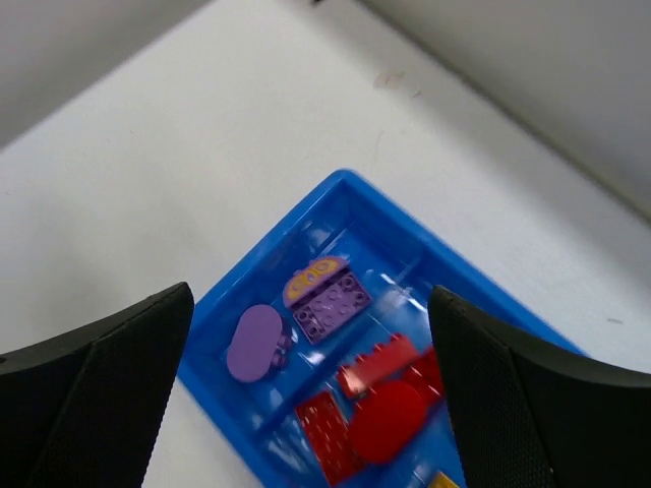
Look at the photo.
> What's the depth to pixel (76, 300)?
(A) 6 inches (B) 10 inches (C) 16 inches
(C) 16 inches
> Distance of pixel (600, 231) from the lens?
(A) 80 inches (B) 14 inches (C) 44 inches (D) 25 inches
(B) 14 inches
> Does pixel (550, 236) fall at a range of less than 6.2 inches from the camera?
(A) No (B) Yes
(A) No
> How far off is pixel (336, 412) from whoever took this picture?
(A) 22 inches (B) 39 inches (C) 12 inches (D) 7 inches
(C) 12 inches
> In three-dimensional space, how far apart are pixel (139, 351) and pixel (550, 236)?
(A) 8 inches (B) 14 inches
(B) 14 inches
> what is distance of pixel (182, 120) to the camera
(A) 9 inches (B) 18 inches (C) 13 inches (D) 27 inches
(B) 18 inches
